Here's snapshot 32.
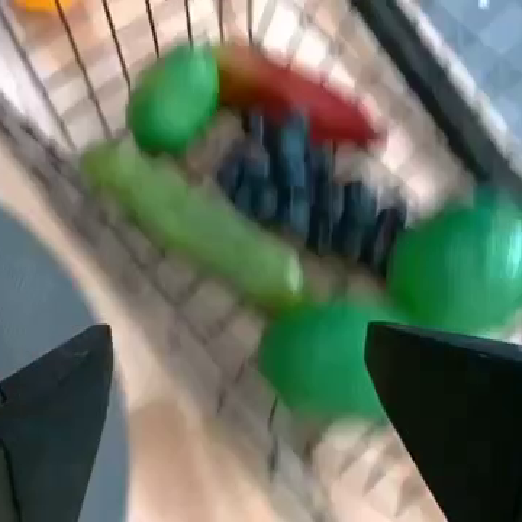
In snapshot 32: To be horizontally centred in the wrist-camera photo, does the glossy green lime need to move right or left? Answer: Right.
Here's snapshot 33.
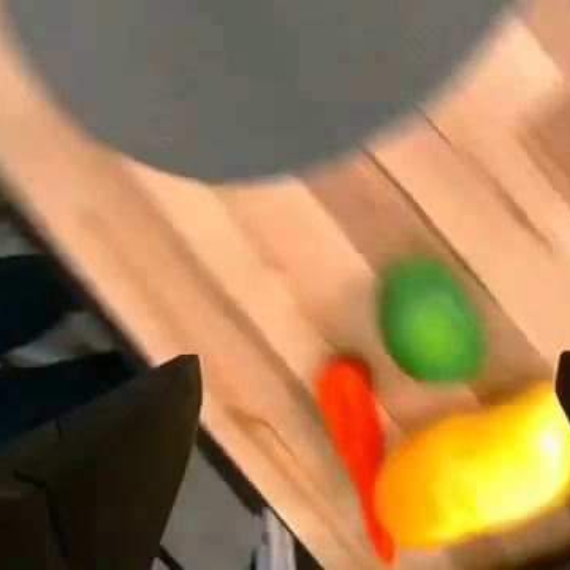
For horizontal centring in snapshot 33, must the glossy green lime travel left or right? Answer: Left.
